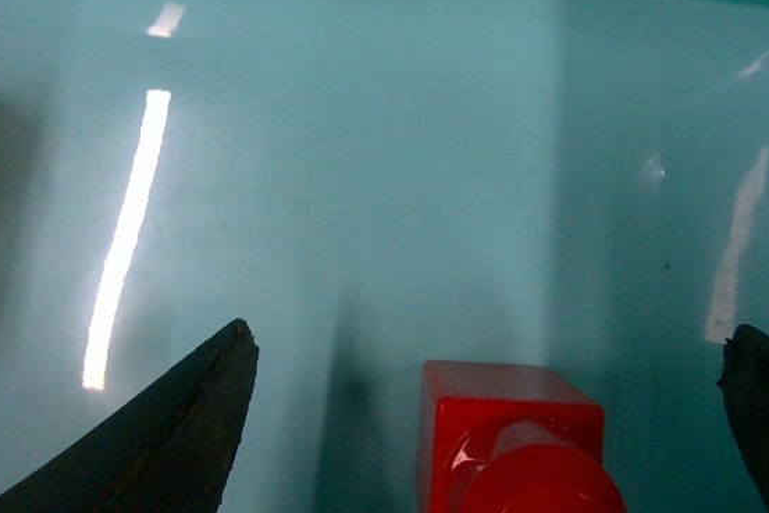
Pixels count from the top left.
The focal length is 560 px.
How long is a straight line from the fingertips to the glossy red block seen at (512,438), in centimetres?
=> About 2.0 cm.
